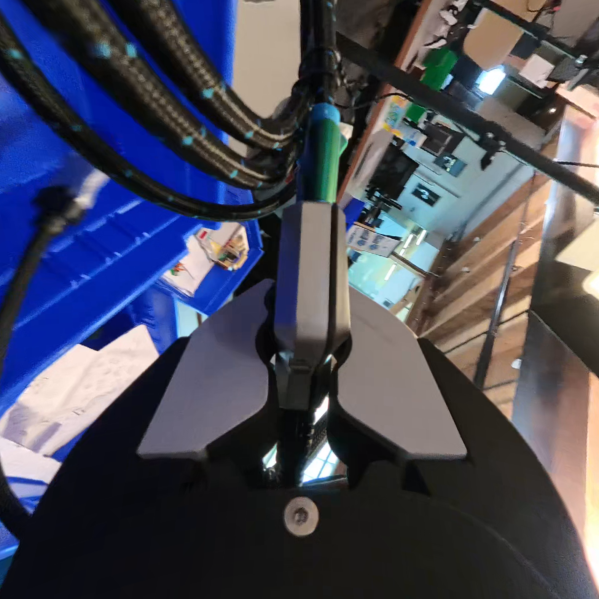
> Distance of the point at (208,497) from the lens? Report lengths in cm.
5.2
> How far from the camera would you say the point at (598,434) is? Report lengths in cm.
177.3
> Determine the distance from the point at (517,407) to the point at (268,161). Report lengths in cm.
252.3
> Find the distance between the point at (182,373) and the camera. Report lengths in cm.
8.2
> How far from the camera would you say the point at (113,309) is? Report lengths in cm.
19.0
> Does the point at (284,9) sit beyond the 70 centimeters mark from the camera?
no
